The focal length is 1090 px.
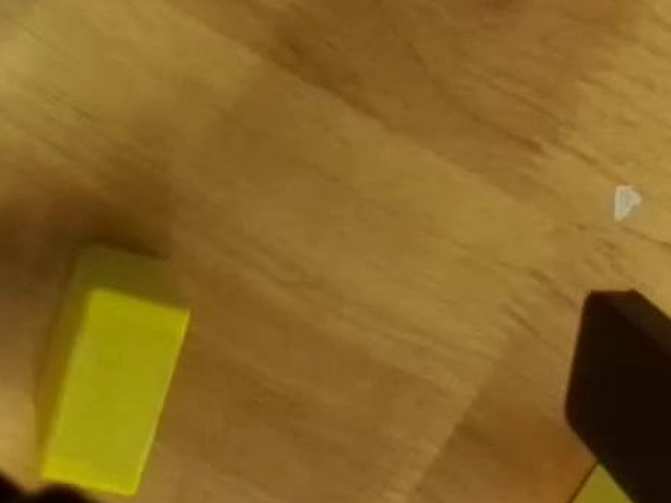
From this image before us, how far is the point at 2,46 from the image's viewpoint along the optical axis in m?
0.19

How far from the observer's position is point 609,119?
0.741ft

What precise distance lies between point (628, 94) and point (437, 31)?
1.58 inches

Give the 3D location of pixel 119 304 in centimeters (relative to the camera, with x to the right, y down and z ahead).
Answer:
(-3.5, 0.9, 17.6)

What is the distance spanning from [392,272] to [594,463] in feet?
0.21

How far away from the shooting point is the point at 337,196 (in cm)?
21.5

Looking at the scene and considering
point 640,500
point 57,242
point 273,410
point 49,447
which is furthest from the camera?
point 273,410

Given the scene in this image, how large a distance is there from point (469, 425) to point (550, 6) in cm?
8.5

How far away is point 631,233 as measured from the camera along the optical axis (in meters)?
0.23

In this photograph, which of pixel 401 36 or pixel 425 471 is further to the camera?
pixel 425 471

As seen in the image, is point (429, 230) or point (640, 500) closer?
point (640, 500)

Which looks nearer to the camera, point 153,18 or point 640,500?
point 640,500

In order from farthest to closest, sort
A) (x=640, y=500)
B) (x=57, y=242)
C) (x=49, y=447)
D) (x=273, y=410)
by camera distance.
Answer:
(x=273, y=410)
(x=57, y=242)
(x=49, y=447)
(x=640, y=500)

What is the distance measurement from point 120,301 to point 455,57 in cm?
8.2

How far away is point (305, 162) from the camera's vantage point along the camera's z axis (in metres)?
0.21

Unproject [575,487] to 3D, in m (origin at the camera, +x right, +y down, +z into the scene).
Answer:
(0.049, 0.050, 0.247)

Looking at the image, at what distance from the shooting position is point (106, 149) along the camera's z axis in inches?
7.91

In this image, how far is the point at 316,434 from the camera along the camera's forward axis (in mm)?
228

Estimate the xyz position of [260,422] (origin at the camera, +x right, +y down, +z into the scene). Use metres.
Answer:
(-0.016, 0.035, 0.224)

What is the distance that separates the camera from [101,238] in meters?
0.20

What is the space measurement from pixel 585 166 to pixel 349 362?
5.9 cm

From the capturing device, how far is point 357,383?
22.7 centimetres

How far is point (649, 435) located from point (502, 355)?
82mm
